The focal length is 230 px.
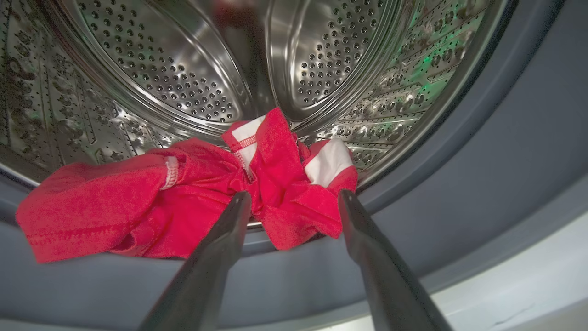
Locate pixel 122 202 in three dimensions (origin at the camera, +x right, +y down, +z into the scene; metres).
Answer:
(-0.104, 0.025, 0.134)

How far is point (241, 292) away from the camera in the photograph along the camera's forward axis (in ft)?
0.478

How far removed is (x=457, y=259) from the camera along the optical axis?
0.088m

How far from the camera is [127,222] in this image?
0.444 feet

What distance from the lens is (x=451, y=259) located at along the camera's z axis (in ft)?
0.294

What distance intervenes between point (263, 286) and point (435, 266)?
10.2cm

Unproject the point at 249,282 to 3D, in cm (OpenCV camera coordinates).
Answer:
(-2.9, 8.1, 15.0)

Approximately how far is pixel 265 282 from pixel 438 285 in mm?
101

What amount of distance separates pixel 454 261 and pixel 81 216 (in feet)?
0.636

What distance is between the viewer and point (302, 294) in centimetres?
13.6

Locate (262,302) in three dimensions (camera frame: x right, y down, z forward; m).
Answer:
(-0.019, 0.088, 0.139)

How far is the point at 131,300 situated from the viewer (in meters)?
0.135

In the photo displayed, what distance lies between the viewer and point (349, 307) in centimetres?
12.2

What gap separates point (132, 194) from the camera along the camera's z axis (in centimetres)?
13.7

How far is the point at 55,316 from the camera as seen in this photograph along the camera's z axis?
116 mm
